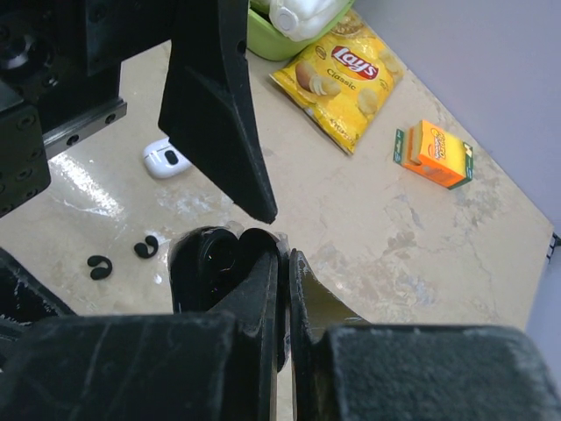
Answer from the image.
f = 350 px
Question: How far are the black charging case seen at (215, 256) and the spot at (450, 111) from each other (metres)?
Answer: 0.691 meters

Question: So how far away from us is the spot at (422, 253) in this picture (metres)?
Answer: 0.554 meters

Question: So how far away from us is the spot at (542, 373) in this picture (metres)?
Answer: 0.031 meters

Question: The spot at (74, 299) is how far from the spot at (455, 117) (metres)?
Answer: 0.707 meters

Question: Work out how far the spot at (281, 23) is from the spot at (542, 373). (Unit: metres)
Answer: 0.469 meters

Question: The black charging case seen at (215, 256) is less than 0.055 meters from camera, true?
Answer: no

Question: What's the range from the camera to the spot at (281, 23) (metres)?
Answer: 0.425 meters

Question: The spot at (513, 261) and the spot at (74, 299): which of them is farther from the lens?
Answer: the spot at (513, 261)

